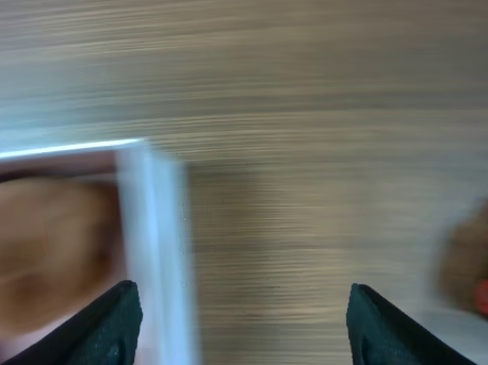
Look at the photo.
the plush forward distance from tips along the tool axis = 8.1 cm
sideways move to the plush = left by 12.7 cm
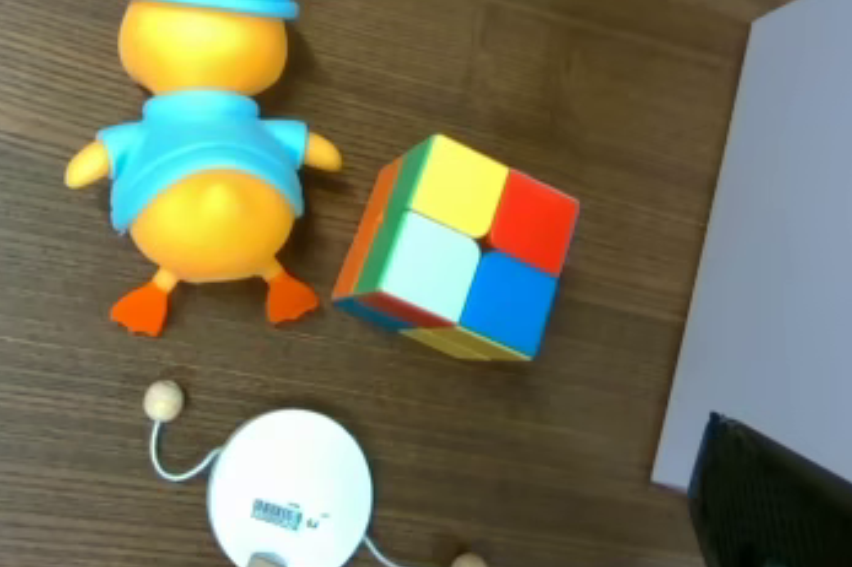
the colour cube forward distance from tips along the tool axis = 11.7 cm
sideways move to the colour cube = right by 3.9 cm
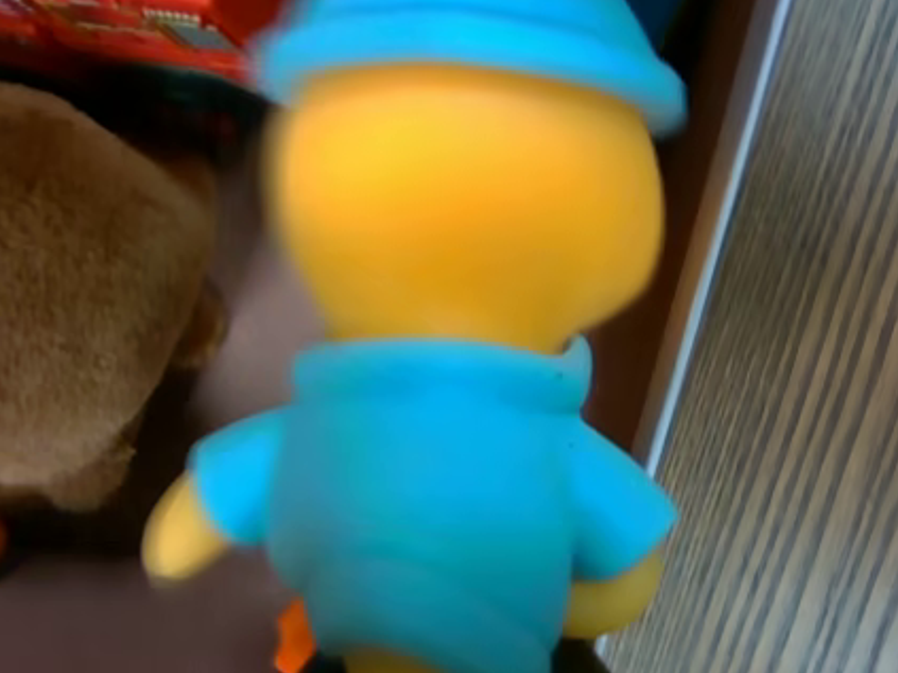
the plush forward distance from tips along the tool axis = 4.3 cm
sideways move to the plush = left by 8.1 cm
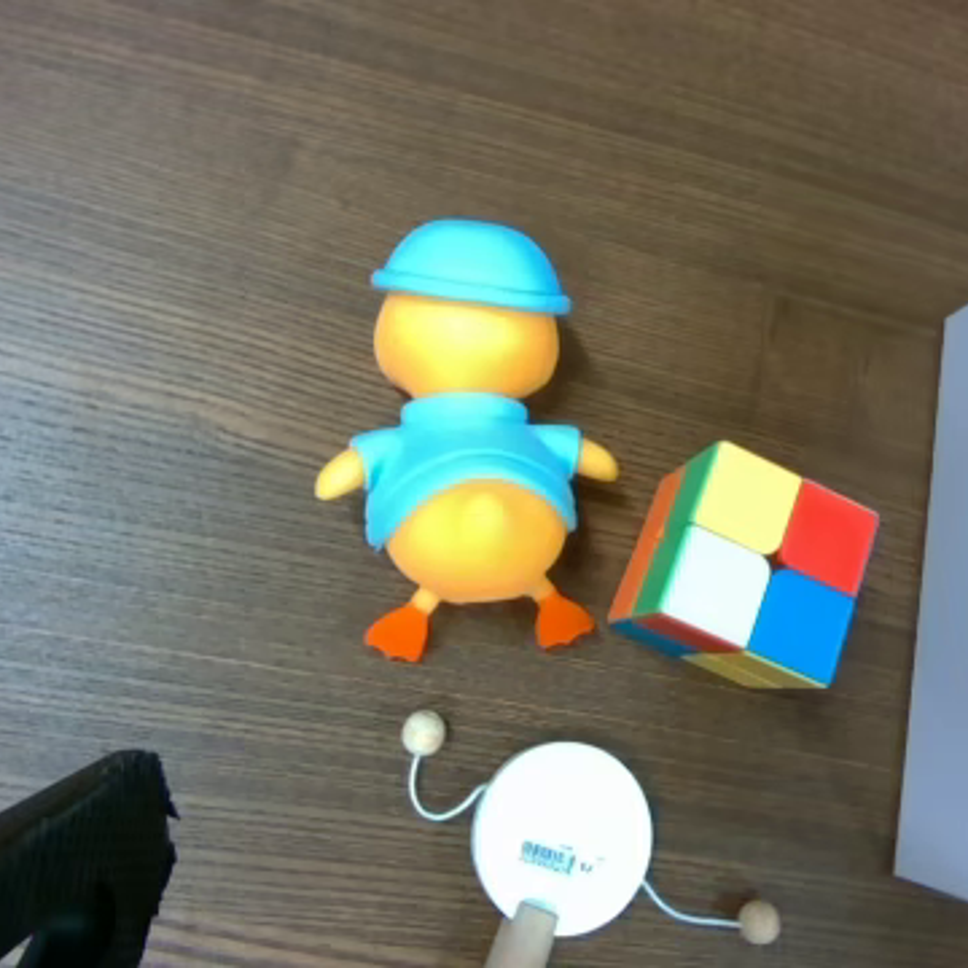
the colour cube forward distance from tips along the tool axis = 11.7 cm
sideways move to the colour cube = right by 3.9 cm
